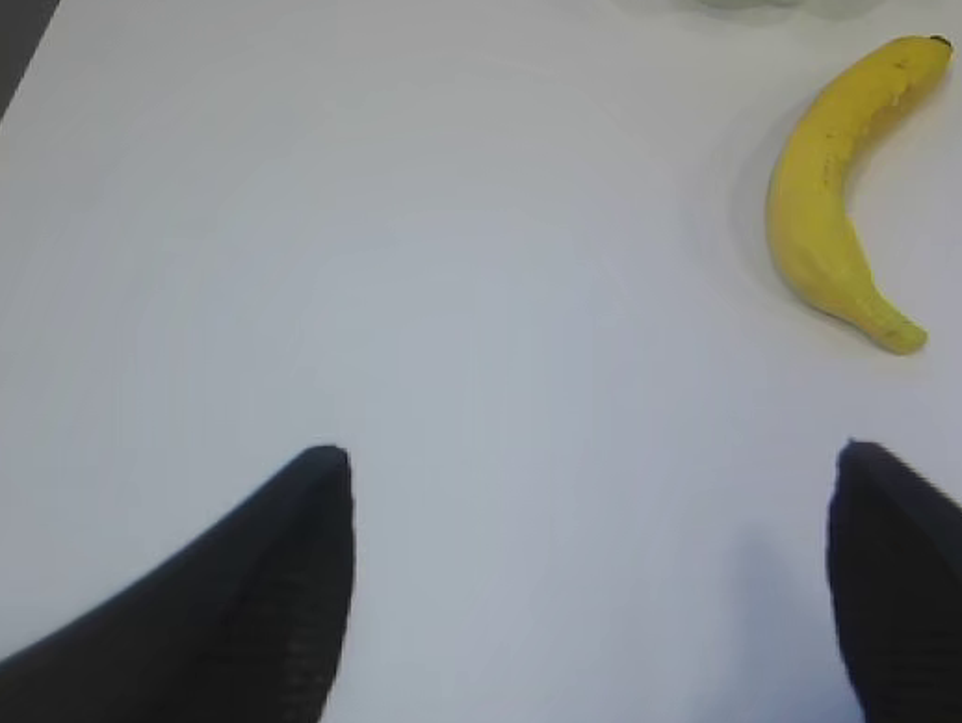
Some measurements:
Tell me whether the jaws would still fall short of the banana at [819, 257] once pushed 70 centimetres along their axis. Write 1 for yes and 0 for no.
0

What lateral correction lines the TCP up with the banana at [819, 257]?
Right: 10.2 centimetres.

